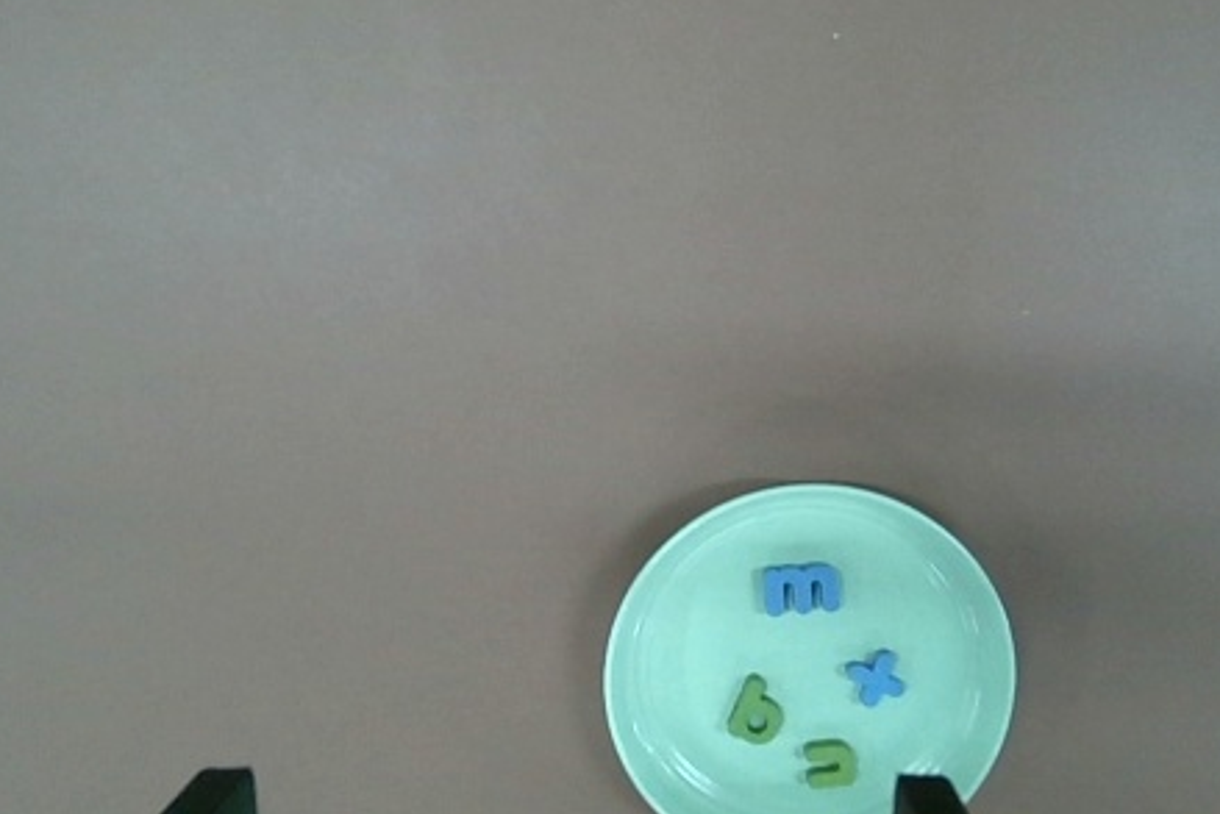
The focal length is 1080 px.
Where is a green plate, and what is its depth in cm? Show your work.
Position in the image: (810, 651)
Edge pixels: (644, 797), (967, 557)
Size in the image = √((967 − 644)² + (797 − 557)²) = 402 px
Actual size ≈ 19.9 cm
Depth = focal length × actual size / size in the image = 1080 × 19.9 / 402 = 53.5 cm
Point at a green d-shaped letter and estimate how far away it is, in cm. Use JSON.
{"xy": [754, 720], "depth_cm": 54.9}
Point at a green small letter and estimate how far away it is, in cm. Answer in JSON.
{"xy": [835, 757], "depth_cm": 54.8}
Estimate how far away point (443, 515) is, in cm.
54.0
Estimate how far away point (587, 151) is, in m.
0.513
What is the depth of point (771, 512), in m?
0.531
